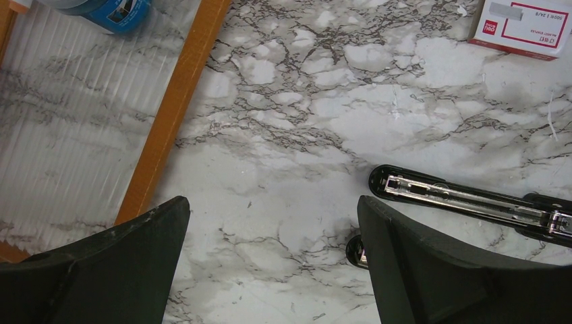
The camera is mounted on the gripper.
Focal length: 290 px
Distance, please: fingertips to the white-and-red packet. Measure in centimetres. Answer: 24.1 centimeters
